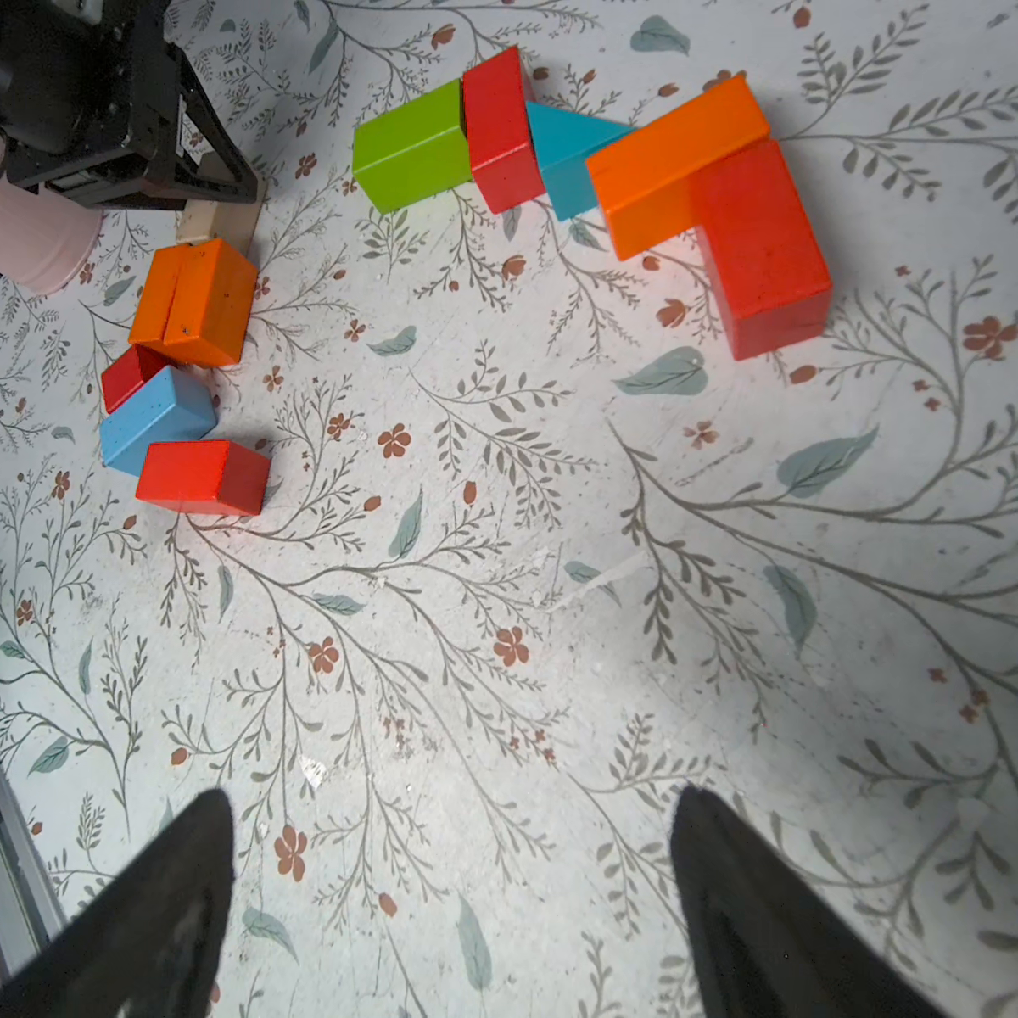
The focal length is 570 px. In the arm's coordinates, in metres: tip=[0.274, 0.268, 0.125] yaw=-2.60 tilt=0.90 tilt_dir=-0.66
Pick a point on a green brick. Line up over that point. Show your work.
Green brick: pixel (411, 150)
Where the gripper would land: (603, 776)
Offset right in the picture ≈ -0.064 m
Offset up in the picture ≈ 0.256 m
Picture right, in the arm's axes = (cos(yaw), sin(yaw)) = (cos(-2.60), sin(-2.60)) = (-0.857, -0.516)
Picture up, in the arm's axes = (-sin(yaw), cos(yaw)) = (0.516, -0.857)
Move = offset right × picture right + offset up × picture up = -0.064 × (-0.857, -0.516) + 0.256 × (0.516, -0.857) = (0.187, -0.186) m
Target = tip + move = (0.274, 0.268) + (0.187, -0.186) = (0.461, 0.082) m
Distance to move = √(0.187² + (-0.186)²) = 0.264 m
Already lined up (within 0.02 m)? 0.264 ≥ 0.02, so no
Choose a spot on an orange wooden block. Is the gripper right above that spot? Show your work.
Orange wooden block: pixel (642, 171)
Where the gripper would land: (603, 776)
Offset right in the picture ≈ 0.037 m
Offset up in the picture ≈ 0.197 m
Picture right, in the arm's axes = (cos(yaw), sin(yaw)) = (cos(-2.60), sin(-2.60)) = (-0.857, -0.516)
Picture up, in the arm's axes = (-sin(yaw), cos(yaw)) = (0.516, -0.857)
Move = offset right × picture right + offset up × picture up = 0.037 × (-0.857, -0.516) + 0.197 × (0.516, -0.857) = (0.070, -0.188) m
Target = tip + move = (0.274, 0.268) + (0.070, -0.188) = (0.344, 0.080) m
Distance to move = √(0.070² + (-0.188)²) = 0.201 m
Lined up (within 0.02 m)? 0.201 ≥ 0.02, so no
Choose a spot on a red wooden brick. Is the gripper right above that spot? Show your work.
Red wooden brick: pixel (195, 475)
Where the gripper would land: (603, 776)
Offset right in the picture ≈ -0.180 m
Offset up in the picture ≈ 0.119 m
Picture right, in the arm's axes = (cos(yaw), sin(yaw)) = (cos(-2.60), sin(-2.60)) = (-0.857, -0.516)
Picture up, in the arm's axes = (-sin(yaw), cos(yaw)) = (0.516, -0.857)
Move = offset right × picture right + offset up × picture up = -0.180 × (-0.857, -0.516) + 0.119 × (0.516, -0.857) = (0.216, -0.009) m
Target = tip + move = (0.274, 0.268) + (0.216, -0.009) = (0.490, 0.259) m
Distance to move = √(0.216² + (-0.009)²) = 0.216 m
Lined up (within 0.02 m)? 0.216 ≥ 0.02, so no
